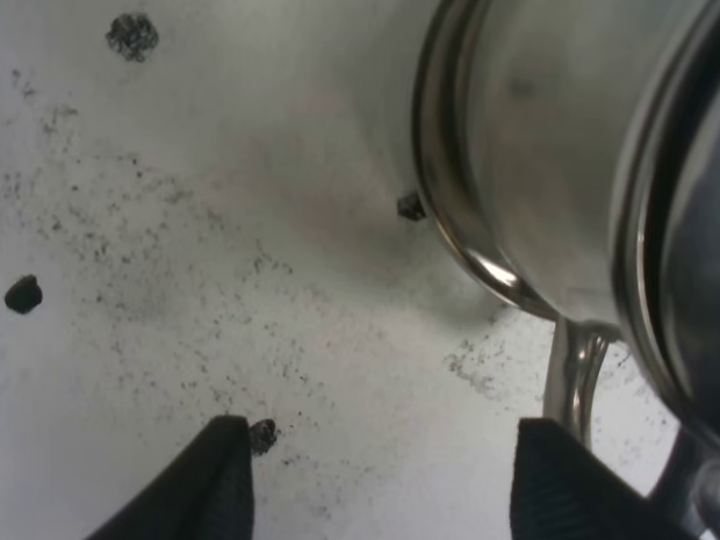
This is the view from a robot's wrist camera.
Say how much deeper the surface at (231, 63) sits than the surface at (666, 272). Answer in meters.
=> 0.076
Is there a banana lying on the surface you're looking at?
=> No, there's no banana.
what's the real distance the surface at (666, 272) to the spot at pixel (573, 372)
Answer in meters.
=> 0.106
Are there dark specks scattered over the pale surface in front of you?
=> Yes, many dark specks are scattered across it.
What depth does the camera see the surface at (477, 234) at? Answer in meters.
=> 0.156
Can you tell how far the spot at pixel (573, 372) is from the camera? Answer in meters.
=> 0.169
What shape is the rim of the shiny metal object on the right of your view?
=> Round, like a circle.
